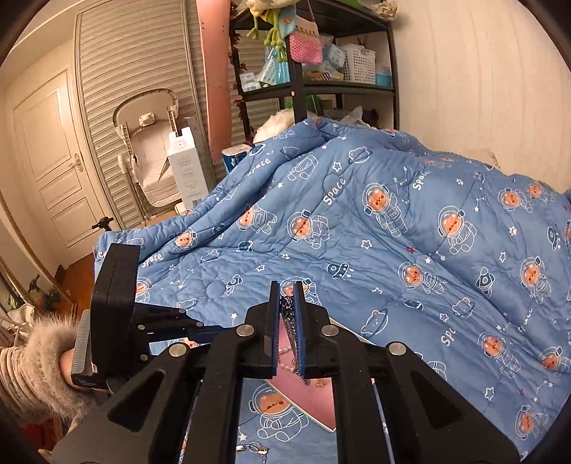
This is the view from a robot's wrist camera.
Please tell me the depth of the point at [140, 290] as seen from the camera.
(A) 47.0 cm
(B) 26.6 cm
A
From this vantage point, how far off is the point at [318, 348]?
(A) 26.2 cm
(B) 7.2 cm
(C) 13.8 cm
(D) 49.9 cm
B
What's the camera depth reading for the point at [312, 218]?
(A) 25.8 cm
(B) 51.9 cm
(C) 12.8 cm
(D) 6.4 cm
B
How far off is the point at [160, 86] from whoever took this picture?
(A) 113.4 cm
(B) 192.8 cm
A
